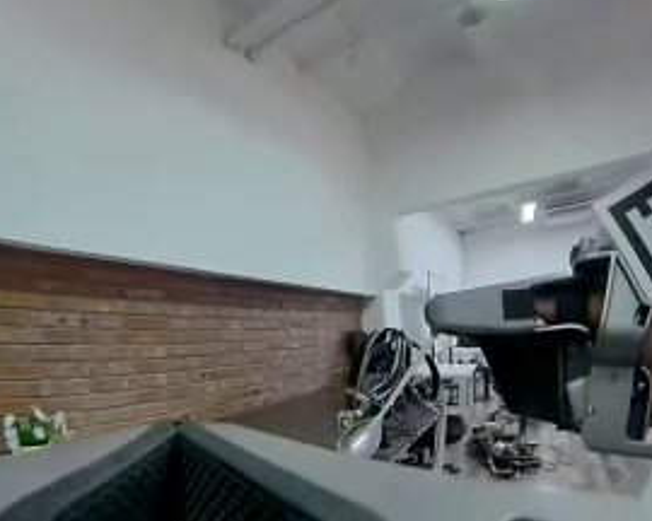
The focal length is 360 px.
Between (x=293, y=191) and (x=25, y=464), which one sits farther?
(x=293, y=191)

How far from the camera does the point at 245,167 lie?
69.64 inches

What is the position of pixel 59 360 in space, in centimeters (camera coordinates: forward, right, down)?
(93.0, -82.3, 34.7)

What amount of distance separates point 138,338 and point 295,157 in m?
1.495

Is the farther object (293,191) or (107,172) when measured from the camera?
(293,191)

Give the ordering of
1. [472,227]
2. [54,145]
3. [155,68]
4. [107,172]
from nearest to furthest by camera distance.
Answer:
[54,145]
[107,172]
[155,68]
[472,227]

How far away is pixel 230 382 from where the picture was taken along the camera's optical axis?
5.449 ft

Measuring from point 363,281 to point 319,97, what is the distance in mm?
1446

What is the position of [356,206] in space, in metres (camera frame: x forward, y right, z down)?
(3.032, 0.246, -0.427)

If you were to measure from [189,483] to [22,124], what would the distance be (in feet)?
3.871

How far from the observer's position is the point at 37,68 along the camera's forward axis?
82.7cm

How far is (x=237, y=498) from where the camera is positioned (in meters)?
0.080

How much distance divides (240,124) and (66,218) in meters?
1.135

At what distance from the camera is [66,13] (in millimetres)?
936

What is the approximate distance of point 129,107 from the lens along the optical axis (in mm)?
1162

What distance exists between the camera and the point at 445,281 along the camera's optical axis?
504.0 cm

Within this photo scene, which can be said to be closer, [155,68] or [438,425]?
[155,68]

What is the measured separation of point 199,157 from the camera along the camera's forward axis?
148.0 centimetres

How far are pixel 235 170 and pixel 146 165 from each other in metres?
0.548

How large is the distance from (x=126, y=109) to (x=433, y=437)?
258.3 centimetres

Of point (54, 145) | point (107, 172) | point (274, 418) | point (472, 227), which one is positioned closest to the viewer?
point (54, 145)

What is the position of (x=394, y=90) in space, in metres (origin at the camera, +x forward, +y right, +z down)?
(3.242, 0.677, -1.470)

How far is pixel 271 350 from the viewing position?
6.530 feet
